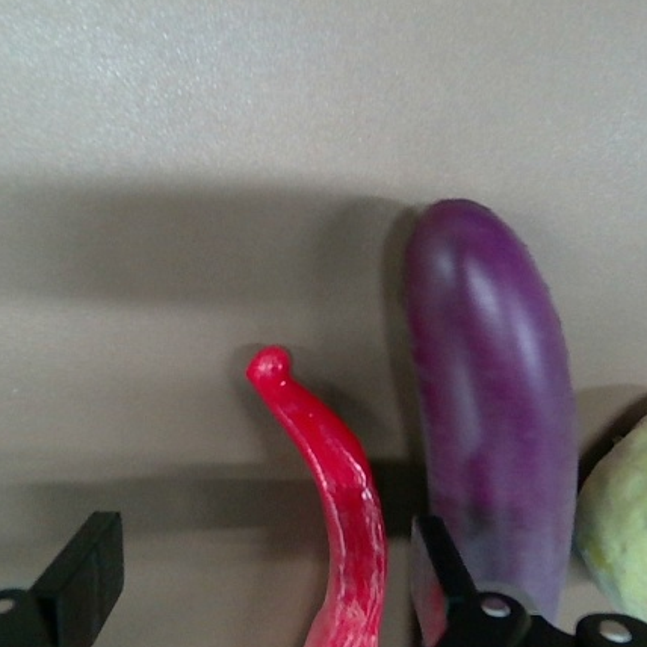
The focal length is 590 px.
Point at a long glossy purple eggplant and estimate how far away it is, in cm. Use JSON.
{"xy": [489, 348], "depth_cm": 14.0}
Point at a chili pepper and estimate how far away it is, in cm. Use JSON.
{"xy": [345, 632], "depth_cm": 17.1}
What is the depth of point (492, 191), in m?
0.165
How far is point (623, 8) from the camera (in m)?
0.158
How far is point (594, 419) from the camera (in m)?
0.193
